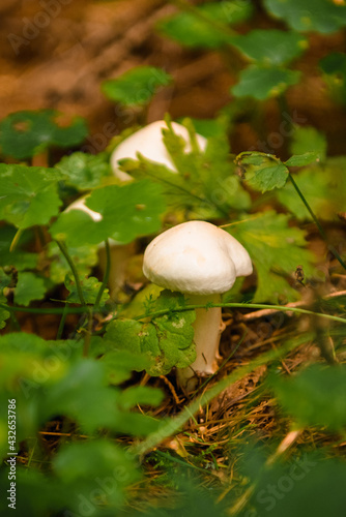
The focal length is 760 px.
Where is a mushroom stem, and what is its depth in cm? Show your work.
Pixel: (203, 341)
Opposite edges: (192, 389), (211, 295)
Apparent span = √((211 - 192)² + (389 - 295)²) = 96 px
Actual span ≈ 4.5 cm
Depth = focal length · actual span / apparent span = 760 · 4.5 / 96 = 35.6 cm
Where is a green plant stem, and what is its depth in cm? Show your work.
Pixel: (206, 399)
Opposite edges: (134, 453), (297, 341)
Apparent span = √((297 - 134)² + (453 - 341)²) = 198 px
Actual span ≈ 8.5 cm
Depth = focal length · actual span / apparent span = 760 · 8.5 / 198 = 32.6 cm
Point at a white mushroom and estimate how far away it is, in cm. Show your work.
Pixel: (197, 279)
Opposite edges: (193, 221), (195, 385)
Apparent span = √((195 - 193)² + (385 - 221)²) = 164 px
Actual span ≈ 6.9 cm
Depth = focal length · actual span / apparent span = 760 · 6.9 / 164 = 32.0 cm
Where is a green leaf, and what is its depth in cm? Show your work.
Pixel: (115, 213)
Opposite edges: (52, 235), (163, 199)
Apparent span = √((163 - 52)² + (235 - 199)²) = 117 px
Actual span ≈ 4.8 cm
Depth = focal length · actual span / apparent span = 760 · 4.8 / 117 = 31.2 cm
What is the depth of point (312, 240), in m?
0.44
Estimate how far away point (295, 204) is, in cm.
39.0
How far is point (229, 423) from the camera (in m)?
0.33
